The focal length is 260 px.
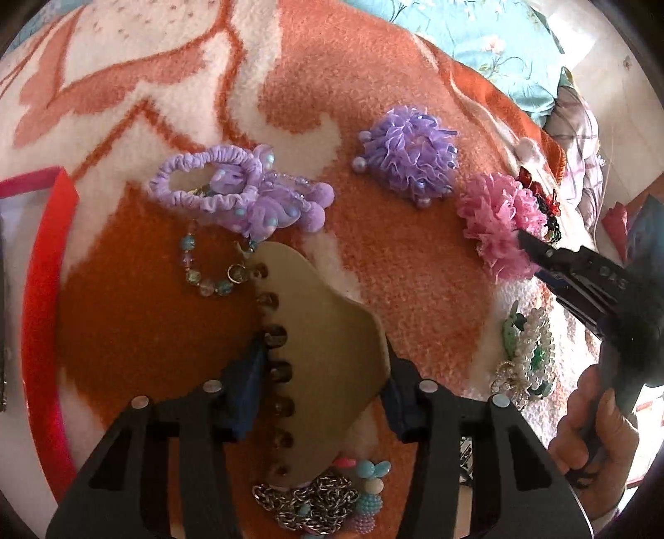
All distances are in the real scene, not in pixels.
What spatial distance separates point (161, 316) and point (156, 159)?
9.6 centimetres

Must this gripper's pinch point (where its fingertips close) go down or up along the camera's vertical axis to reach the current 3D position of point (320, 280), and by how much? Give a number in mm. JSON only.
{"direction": "up", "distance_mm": 31}

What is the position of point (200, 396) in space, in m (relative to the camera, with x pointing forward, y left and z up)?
(0.071, 0.040, -0.042)

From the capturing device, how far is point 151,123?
0.125 meters

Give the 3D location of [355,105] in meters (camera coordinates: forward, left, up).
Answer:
(0.184, -0.030, 0.141)

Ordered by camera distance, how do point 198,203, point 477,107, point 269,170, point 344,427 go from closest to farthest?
1. point 344,427
2. point 198,203
3. point 269,170
4. point 477,107

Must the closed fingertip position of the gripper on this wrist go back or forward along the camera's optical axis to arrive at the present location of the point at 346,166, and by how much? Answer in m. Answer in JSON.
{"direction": "forward", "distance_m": 0.036}

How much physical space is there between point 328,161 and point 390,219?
0.058 m

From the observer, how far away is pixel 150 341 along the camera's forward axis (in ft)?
0.315

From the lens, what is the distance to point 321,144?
0.168 meters

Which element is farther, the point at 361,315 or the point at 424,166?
the point at 424,166

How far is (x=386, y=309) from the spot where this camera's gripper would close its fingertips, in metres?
0.040

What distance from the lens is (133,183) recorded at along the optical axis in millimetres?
114

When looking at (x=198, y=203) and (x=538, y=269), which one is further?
(x=538, y=269)

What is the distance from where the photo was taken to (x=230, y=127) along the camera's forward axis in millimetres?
155

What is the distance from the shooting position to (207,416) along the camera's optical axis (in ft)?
0.207

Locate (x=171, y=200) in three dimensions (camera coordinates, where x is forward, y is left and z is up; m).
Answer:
(0.114, 0.077, 0.037)

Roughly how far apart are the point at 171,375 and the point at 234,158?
116 millimetres

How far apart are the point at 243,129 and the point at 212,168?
47 millimetres

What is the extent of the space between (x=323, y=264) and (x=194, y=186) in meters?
0.089

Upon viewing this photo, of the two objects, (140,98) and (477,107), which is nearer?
(140,98)

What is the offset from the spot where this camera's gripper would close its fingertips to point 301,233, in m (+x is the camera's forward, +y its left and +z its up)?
(0.015, 0.010, 0.056)

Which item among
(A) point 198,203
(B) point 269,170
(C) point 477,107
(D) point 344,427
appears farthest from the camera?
(C) point 477,107

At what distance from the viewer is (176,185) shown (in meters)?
0.127

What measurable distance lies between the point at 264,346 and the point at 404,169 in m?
0.130

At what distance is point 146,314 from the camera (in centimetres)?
9.9

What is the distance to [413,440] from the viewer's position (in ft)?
0.217
